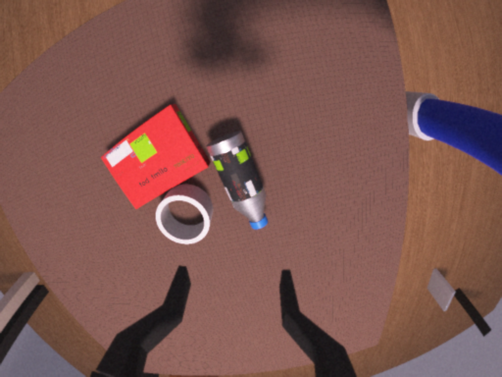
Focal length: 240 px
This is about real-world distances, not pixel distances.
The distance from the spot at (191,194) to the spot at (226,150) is 10 centimetres.
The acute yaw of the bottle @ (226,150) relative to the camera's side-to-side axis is 69°.
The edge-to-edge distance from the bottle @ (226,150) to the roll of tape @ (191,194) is 4 centimetres.
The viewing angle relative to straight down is 23°.
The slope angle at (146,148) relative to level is 0°.
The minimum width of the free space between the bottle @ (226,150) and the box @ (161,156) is 1 centimetre.
